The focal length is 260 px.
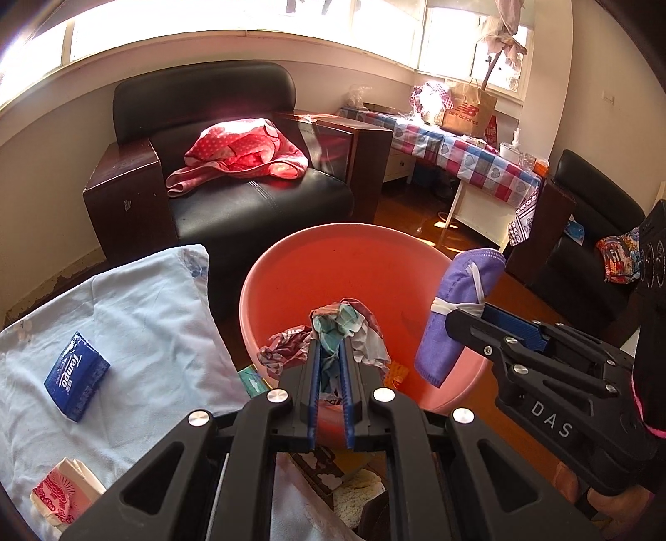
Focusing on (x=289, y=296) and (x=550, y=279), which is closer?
(x=289, y=296)

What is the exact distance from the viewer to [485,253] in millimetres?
151

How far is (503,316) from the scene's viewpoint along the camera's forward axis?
13.7 cm

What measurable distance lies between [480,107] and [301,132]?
1166 millimetres

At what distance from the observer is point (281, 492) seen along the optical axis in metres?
0.123

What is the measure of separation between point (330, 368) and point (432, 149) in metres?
1.406

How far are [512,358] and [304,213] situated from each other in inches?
26.52

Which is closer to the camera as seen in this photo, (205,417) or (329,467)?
(205,417)

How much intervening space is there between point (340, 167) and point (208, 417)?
2.746ft

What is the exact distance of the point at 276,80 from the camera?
855 mm

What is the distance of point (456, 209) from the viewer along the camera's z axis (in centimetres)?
130.1

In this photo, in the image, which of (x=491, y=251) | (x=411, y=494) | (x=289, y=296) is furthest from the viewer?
(x=289, y=296)

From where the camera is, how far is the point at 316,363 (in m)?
0.099

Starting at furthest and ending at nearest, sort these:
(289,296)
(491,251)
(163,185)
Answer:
(163,185) → (289,296) → (491,251)

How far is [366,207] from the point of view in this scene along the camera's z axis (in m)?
0.918

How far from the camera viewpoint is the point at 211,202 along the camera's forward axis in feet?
2.042

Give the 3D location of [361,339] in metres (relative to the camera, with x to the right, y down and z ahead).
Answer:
(0.017, 0.031, 0.136)

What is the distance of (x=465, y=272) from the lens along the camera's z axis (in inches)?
6.12

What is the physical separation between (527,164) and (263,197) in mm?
1270

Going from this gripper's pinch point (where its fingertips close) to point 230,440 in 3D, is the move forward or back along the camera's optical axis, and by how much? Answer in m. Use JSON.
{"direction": "back", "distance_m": 0.069}

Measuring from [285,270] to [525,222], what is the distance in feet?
3.949

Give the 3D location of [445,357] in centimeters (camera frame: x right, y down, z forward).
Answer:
(7.3, 4.8, 14.8)

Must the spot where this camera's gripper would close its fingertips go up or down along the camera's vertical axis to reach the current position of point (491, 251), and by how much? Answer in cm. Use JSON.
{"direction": "up", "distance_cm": 5.5}

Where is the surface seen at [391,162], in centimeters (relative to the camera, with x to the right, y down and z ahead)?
(40.2, -78.6, 152.8)

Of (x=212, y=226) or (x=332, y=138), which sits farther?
(x=332, y=138)

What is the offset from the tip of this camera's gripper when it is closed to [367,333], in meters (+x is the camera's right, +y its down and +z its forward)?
(0.021, -0.006, 0.011)

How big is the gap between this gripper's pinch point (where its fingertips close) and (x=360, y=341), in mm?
17
